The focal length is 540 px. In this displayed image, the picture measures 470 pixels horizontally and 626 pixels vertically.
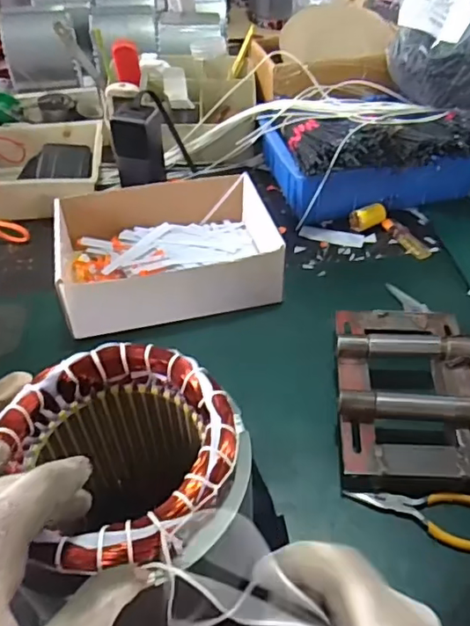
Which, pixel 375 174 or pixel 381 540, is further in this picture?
pixel 375 174

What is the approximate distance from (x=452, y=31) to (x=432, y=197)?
0.23 m

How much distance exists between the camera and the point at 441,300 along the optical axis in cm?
64.5

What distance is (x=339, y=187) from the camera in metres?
0.75

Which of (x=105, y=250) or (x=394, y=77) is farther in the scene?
(x=394, y=77)

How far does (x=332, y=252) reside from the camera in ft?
2.36

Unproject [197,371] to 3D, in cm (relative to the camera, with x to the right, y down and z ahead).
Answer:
(-2.3, 3.7, 34.8)

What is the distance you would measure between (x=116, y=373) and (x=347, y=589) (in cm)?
19.8

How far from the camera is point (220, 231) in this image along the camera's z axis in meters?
0.73

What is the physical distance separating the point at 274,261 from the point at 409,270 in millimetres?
209

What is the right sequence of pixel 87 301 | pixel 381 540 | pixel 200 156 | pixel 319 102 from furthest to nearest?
pixel 200 156, pixel 319 102, pixel 87 301, pixel 381 540

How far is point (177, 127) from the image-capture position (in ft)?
2.77

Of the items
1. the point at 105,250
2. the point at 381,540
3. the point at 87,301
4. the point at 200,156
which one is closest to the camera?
the point at 381,540

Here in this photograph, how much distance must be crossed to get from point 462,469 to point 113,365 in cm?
30.5

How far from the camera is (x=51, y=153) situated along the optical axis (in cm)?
80.5

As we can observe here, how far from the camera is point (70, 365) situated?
0.36m

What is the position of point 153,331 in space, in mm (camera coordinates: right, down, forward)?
(-91, 20, 623)

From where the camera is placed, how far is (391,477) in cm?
46.6

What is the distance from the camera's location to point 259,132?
802 mm

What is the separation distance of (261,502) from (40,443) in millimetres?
184

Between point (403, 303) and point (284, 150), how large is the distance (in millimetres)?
279

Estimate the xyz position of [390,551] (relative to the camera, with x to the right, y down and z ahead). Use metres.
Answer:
(0.128, 0.196, 0.440)
